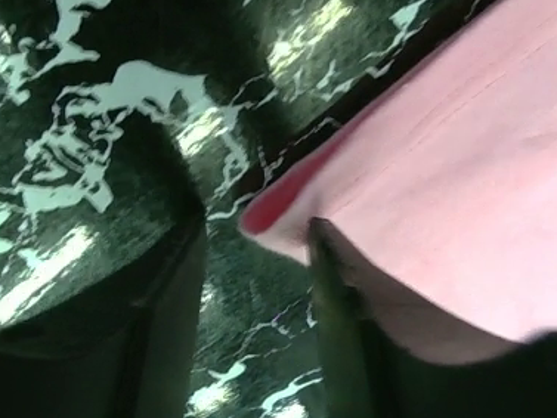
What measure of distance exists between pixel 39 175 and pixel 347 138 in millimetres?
72

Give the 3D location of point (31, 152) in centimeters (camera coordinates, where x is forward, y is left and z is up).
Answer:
(12.1, 5.3, 1.2)

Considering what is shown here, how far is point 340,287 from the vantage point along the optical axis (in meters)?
0.102

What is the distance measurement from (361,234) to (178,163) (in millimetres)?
62

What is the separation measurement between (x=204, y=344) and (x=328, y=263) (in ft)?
0.292

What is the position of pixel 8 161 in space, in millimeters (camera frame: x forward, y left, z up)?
(121, 58, 10)

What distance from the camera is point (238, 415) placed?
0.237 m

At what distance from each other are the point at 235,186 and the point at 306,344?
0.088 metres

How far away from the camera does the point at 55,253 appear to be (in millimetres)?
145

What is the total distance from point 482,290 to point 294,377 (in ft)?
0.253

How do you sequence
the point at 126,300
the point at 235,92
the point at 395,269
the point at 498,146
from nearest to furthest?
the point at 126,300 → the point at 235,92 → the point at 498,146 → the point at 395,269

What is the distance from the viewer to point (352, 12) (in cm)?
11.8

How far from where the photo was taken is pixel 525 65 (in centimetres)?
14.1

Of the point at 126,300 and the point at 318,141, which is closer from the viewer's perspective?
the point at 126,300

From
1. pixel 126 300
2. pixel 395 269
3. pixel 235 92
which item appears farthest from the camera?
pixel 395 269

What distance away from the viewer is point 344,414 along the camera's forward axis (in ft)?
0.320

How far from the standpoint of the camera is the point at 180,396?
0.129m

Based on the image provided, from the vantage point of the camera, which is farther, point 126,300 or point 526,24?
point 526,24

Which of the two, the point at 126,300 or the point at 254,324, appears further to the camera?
the point at 254,324

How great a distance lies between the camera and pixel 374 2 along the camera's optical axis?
11.8 cm

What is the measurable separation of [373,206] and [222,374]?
9.0 centimetres

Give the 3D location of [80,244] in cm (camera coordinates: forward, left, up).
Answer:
(14.5, 5.0, -0.9)

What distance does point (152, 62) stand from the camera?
0.373ft
